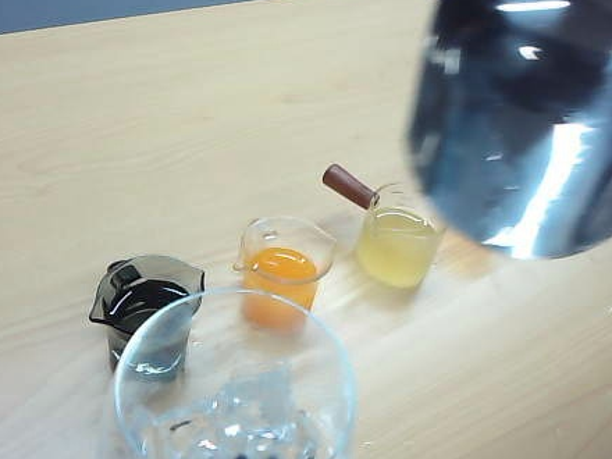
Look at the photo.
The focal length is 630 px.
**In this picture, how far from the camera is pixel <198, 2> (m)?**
I'd estimate 2.092 metres.

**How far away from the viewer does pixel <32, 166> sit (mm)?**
504 millimetres.

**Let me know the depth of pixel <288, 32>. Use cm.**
Roughly 73.5 centimetres.

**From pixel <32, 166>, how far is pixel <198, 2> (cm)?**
Somewhere around 174.0 centimetres.

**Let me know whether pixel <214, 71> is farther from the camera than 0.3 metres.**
yes

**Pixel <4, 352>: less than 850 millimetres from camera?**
yes

